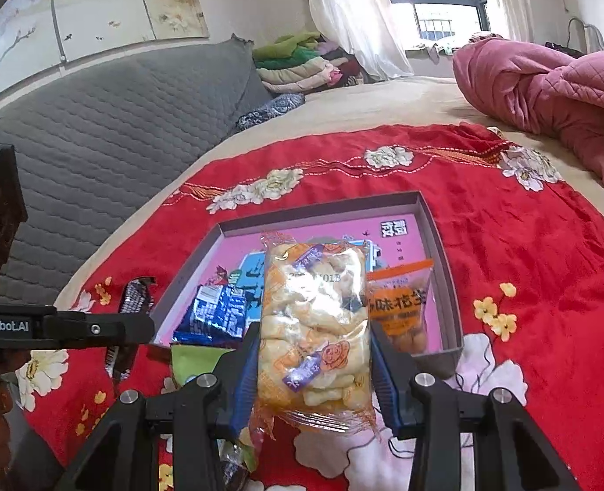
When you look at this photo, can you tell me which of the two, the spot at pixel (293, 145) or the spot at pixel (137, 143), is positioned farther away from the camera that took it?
spot at pixel (137, 143)
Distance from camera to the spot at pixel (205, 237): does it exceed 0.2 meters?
yep
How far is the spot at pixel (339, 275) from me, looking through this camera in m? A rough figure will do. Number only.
0.12
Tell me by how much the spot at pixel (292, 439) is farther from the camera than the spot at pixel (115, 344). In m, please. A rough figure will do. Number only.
0.04
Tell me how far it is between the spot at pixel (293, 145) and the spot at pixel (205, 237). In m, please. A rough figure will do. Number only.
0.37
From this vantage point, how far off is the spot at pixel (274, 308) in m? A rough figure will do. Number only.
0.11
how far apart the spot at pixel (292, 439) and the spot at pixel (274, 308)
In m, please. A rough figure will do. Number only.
0.12
